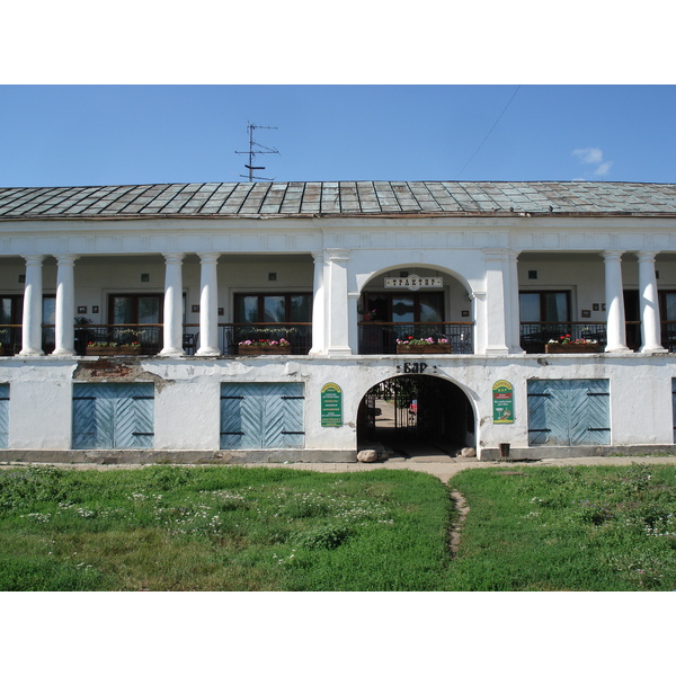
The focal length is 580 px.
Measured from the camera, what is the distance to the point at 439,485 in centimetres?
1173

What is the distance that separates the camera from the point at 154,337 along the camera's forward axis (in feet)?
56.9

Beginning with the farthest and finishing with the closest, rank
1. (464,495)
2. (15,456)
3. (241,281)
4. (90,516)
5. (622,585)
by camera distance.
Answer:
(241,281)
(15,456)
(464,495)
(90,516)
(622,585)

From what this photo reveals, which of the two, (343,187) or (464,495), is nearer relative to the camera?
(464,495)

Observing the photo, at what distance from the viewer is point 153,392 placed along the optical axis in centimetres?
1549

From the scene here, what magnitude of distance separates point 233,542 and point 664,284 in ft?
53.5

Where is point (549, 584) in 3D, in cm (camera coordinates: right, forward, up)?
(230, 627, -269)

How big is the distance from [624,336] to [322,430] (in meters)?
8.74

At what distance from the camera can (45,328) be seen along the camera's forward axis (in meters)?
17.8

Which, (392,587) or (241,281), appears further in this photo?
(241,281)

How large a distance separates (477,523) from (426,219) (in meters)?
9.08

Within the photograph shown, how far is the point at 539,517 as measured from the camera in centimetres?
884

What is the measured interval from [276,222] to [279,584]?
36.7 ft

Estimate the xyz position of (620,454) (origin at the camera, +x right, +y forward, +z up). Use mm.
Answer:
(7456, 15195, -3081)

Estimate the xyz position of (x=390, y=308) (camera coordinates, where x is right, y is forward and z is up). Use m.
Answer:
(1.68, 18.42, 0.96)

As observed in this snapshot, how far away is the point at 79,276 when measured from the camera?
18266 mm

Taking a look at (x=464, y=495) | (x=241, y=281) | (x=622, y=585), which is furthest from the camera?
(x=241, y=281)

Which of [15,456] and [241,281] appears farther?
[241,281]

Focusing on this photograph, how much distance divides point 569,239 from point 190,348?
446 inches

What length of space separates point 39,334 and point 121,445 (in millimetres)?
3991

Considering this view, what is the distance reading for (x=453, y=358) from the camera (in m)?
15.3

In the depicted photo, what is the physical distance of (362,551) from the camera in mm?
7227

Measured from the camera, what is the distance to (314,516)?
9055mm
